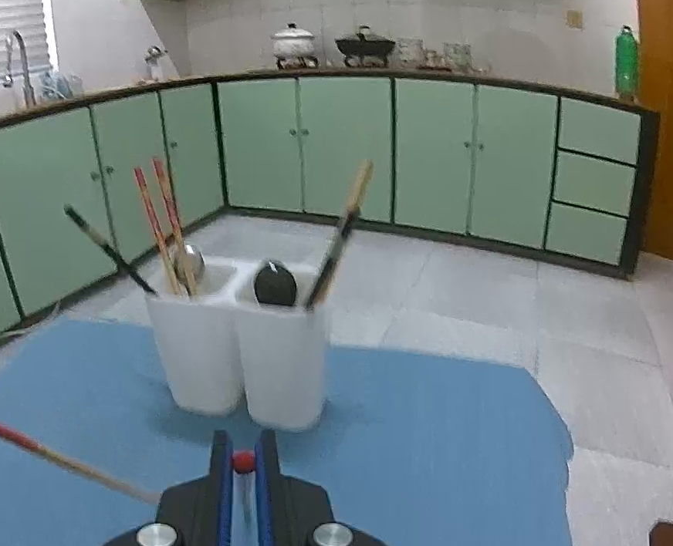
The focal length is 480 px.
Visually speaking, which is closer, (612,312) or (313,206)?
(612,312)

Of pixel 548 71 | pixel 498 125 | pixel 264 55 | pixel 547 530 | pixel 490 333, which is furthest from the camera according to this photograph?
pixel 264 55

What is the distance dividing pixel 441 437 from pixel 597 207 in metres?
1.825

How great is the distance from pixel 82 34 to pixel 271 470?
258.1cm

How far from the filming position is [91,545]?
25.4 cm

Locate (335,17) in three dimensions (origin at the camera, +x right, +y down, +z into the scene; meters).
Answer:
(0.056, -1.416, 2.368)

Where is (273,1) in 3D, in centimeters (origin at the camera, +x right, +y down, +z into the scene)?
(-28.4, -159.2, 243.0)

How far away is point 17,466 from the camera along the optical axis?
309mm

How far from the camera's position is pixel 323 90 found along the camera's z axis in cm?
206.9

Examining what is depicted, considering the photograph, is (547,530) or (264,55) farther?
(264,55)

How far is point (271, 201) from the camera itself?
7.922 feet

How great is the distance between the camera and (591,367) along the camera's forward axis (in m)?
1.306

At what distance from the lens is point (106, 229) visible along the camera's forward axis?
66.66 inches

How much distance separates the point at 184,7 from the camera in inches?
102.53

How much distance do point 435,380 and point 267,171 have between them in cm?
204.9

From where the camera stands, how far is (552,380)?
4.119 ft

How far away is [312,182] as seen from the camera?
2294 millimetres

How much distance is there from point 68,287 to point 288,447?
1.534 meters

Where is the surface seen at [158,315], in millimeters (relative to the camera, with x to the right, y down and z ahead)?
(-137, 32, 350)

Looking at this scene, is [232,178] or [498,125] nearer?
[498,125]

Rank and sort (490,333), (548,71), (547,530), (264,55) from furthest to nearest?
(264,55) > (548,71) > (490,333) > (547,530)

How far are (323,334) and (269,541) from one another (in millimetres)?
276

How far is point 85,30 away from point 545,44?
7.571 feet
